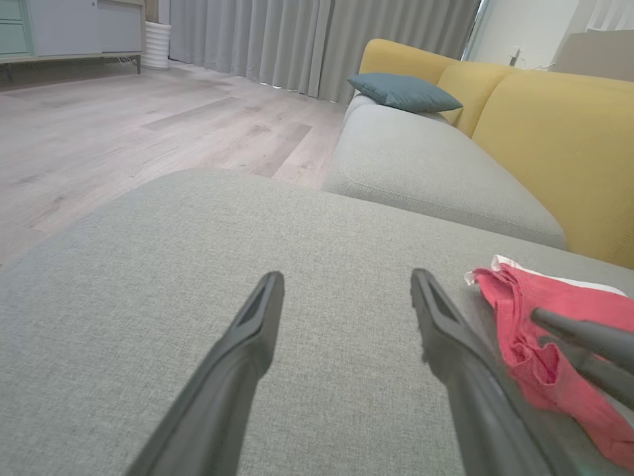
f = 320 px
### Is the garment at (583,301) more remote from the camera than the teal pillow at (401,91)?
No.

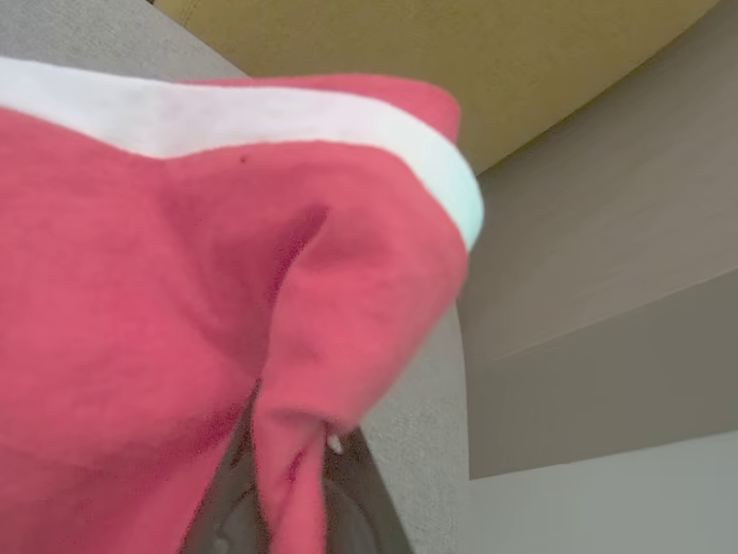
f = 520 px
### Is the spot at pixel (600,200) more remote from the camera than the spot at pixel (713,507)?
No.

